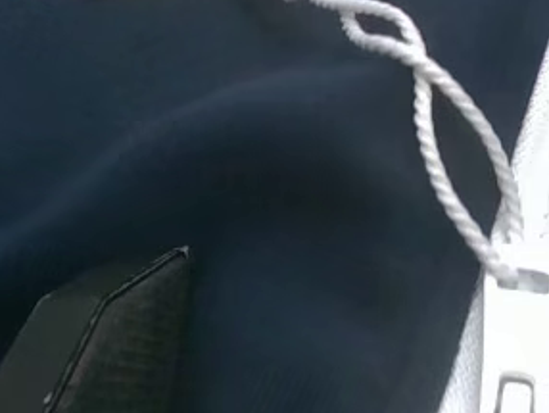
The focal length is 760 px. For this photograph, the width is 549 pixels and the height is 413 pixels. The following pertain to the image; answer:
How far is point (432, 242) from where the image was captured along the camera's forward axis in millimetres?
99

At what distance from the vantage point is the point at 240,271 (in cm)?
9.9

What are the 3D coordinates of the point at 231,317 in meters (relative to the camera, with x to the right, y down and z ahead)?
(-0.005, 0.014, 0.097)

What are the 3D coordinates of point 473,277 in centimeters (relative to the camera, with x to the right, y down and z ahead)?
(2.6, 0.9, 9.6)

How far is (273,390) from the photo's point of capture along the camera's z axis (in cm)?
9.3

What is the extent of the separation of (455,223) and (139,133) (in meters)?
0.043

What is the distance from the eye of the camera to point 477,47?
106 mm

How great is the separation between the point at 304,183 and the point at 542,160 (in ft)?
0.105

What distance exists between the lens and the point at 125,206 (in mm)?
99

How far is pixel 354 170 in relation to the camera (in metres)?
0.099

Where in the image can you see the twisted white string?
(419,64)

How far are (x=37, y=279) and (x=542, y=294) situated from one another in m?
0.062

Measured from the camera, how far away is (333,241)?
0.326 feet

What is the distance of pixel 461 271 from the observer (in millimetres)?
97
